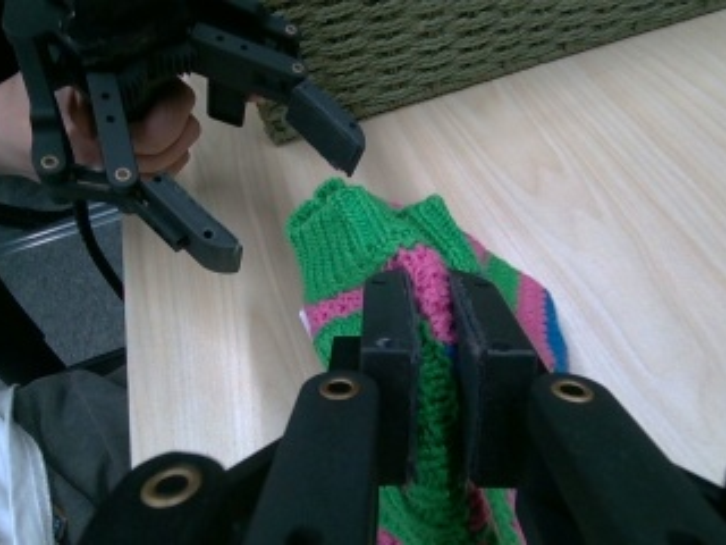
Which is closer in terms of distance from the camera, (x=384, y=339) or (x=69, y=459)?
(x=384, y=339)

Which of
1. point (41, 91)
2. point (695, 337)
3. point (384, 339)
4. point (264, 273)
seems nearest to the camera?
point (384, 339)

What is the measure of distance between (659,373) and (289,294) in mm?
178

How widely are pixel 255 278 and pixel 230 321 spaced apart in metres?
0.03

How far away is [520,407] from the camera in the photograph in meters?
0.07

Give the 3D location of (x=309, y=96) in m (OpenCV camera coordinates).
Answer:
(-0.022, -0.074, 0.208)

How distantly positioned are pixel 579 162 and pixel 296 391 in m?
0.20

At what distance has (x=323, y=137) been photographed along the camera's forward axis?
22.1cm

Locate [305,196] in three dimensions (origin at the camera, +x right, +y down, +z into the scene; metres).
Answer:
(-0.035, -0.046, 0.301)

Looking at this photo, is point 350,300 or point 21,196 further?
point 21,196

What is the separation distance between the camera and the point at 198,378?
9.56 inches

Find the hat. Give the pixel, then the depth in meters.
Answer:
(395,255), 0.124 meters

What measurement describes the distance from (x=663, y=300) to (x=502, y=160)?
0.12 m

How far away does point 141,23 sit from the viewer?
193 mm

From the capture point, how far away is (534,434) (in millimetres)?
65

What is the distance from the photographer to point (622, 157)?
0.28 m

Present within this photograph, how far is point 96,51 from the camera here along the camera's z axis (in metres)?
0.18

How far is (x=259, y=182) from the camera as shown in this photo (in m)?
0.31
